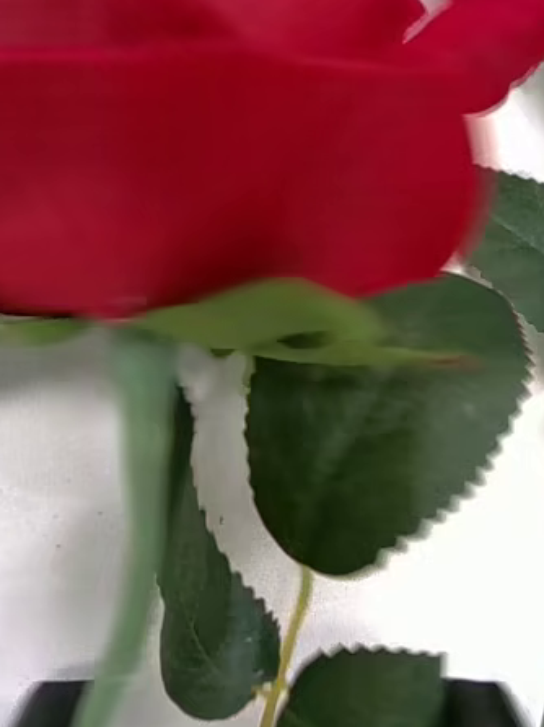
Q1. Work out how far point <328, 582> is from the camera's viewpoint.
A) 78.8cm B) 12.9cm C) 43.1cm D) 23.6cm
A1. B

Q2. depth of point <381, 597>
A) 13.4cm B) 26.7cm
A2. A

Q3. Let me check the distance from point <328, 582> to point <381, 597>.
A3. 1.4cm

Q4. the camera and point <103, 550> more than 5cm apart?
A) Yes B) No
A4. A

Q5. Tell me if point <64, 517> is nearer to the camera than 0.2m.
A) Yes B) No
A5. A

